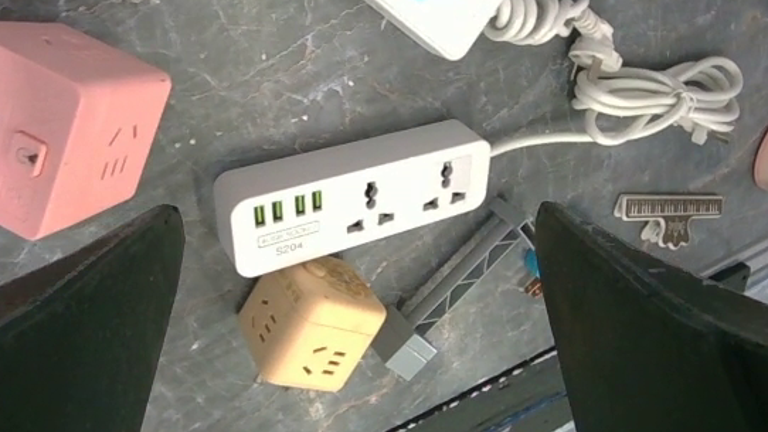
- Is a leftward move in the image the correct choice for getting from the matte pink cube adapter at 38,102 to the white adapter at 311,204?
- No
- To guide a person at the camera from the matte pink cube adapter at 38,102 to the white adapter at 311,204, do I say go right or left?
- Right
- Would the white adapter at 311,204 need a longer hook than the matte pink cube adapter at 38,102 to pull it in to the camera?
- Yes
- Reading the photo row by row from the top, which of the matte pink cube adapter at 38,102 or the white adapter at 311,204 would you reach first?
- The matte pink cube adapter
